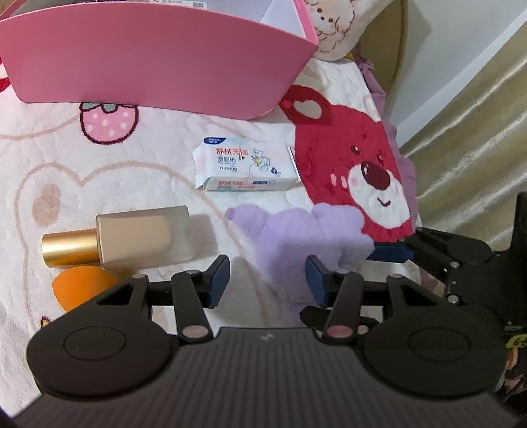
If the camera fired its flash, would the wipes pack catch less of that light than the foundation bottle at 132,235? yes
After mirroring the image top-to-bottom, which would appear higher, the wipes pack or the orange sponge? the orange sponge
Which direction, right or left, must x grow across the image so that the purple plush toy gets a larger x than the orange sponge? right
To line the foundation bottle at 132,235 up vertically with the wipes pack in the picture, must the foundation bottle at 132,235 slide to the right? yes
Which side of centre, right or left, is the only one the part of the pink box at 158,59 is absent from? right
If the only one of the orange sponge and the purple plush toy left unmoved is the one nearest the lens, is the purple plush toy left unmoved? no
